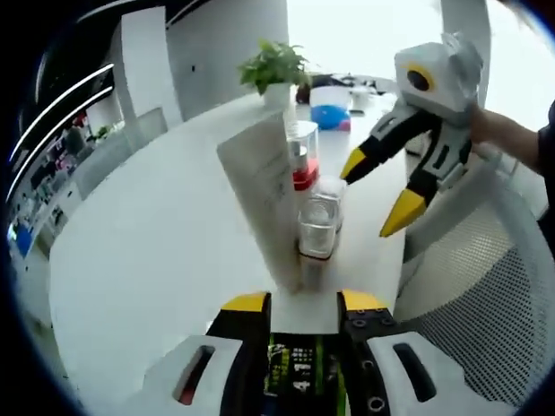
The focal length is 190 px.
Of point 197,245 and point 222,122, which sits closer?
point 197,245

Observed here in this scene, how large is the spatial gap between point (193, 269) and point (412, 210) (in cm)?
28.0

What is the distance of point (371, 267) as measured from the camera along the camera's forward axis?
21.3cm

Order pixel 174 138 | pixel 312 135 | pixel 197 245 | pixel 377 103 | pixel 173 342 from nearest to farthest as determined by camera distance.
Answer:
pixel 312 135, pixel 173 342, pixel 197 245, pixel 174 138, pixel 377 103

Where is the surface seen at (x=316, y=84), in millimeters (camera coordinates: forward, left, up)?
(859, -191, 671)

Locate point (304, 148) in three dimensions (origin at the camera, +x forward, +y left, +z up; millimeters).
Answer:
(139, -20, 46)

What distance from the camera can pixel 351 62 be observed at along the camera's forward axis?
4.907 feet

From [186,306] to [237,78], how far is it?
2.665 metres

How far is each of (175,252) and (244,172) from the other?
25.8 centimetres

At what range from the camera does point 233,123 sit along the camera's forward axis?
741 millimetres

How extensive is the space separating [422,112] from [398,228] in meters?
0.120

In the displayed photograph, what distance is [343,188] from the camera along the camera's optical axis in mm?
148

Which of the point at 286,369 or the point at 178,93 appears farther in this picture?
the point at 178,93

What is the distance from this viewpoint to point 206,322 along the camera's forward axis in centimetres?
19.1

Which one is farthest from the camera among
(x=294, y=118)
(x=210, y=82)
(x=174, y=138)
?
(x=210, y=82)

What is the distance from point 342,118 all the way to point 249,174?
1.776 feet

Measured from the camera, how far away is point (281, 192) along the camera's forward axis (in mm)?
124

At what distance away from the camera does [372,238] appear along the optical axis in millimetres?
245

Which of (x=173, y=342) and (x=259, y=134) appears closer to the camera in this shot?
(x=259, y=134)

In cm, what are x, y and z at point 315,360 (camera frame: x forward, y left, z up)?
(14.4, -3.4, -15.5)

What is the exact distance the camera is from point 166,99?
197.7 cm

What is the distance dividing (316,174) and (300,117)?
24.42 inches

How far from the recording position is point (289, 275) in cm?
17.6
